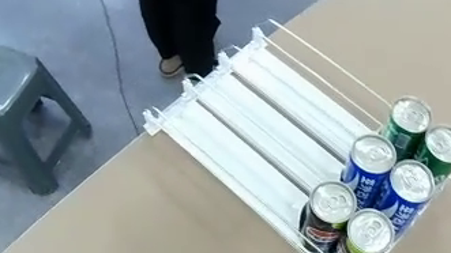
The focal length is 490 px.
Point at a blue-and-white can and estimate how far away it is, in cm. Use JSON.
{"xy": [409, 191], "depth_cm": 52.2}
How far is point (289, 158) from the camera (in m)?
0.691
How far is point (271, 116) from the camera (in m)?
0.719
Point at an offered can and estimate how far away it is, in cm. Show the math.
Pixel: (372, 157)
Edge pixels: (348, 161), (384, 179)
Apparent span = sqrt((384 - 348)^2 + (179 - 161)^2) = 40 px
Real span ≈ 4.6 cm
Distance from the camera = focal length * real span / apparent span = 490 * 4.6 / 40 = 56.4 cm
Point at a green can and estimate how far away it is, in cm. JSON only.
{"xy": [442, 150], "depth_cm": 54.3}
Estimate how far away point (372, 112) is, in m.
0.729
